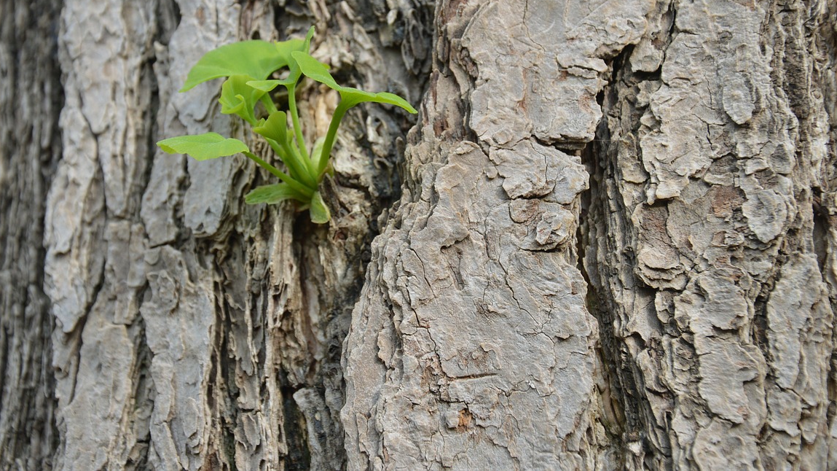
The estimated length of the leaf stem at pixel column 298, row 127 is three centimetres.
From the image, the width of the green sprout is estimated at eight centimetres.
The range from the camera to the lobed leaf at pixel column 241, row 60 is thirty-one centimetres.
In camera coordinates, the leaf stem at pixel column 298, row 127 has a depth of thirty centimetres.
